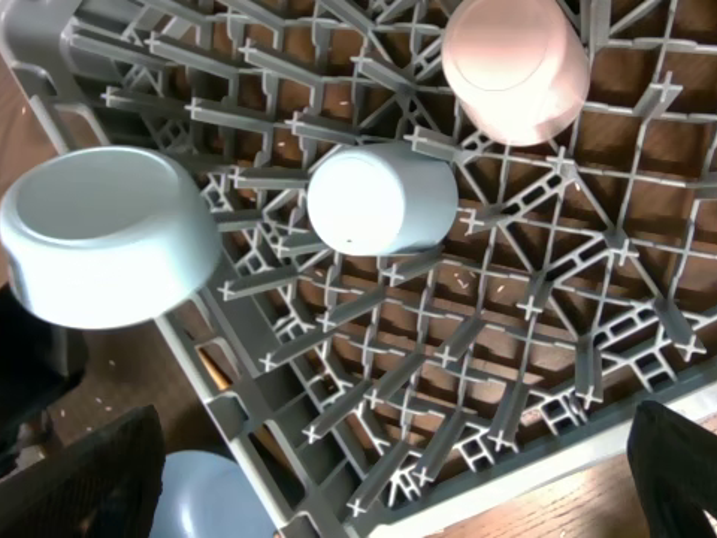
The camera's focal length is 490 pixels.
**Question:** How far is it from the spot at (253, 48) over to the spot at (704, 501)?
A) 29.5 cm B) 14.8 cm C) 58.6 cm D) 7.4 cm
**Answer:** A

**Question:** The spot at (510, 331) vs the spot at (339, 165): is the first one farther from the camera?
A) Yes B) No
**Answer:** A

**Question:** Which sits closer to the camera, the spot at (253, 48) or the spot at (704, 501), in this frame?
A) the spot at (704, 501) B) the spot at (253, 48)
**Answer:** A

